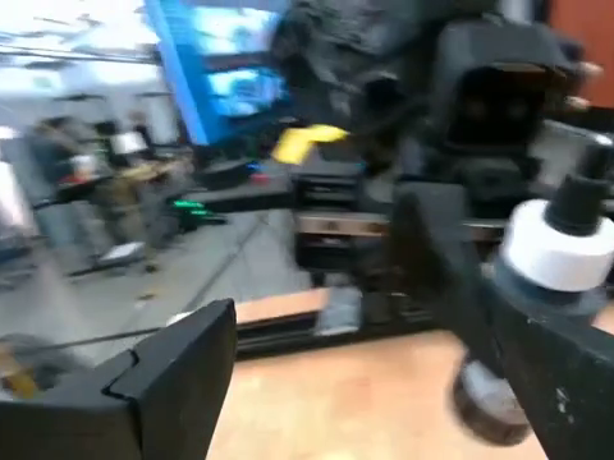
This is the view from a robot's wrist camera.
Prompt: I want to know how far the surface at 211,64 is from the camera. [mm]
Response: 1107

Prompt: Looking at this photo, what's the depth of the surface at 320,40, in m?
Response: 0.384

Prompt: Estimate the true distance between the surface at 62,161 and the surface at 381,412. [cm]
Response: 444.8

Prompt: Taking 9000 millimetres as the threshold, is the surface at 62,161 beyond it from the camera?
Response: no

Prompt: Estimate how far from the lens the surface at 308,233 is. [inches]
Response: 7.8

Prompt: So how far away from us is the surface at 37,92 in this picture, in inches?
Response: 166.6

